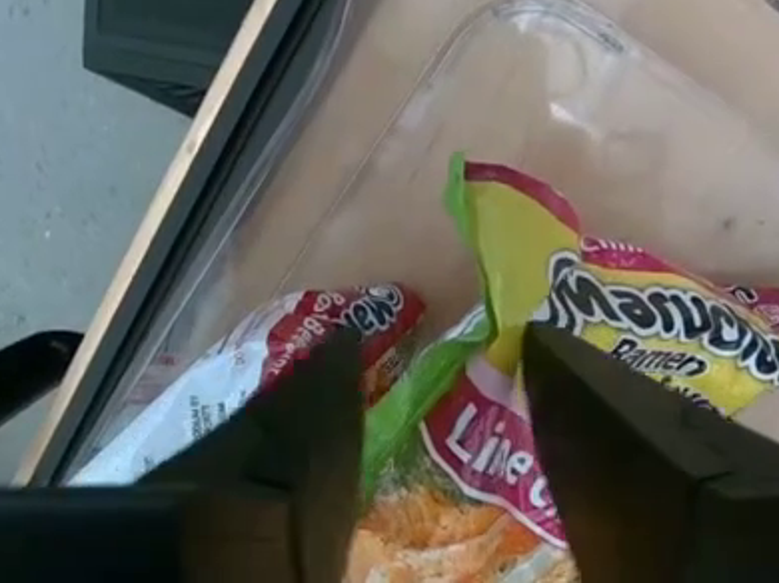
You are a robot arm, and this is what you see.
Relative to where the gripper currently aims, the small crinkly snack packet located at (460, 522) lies 0.005 m to the right and 0.038 m down.
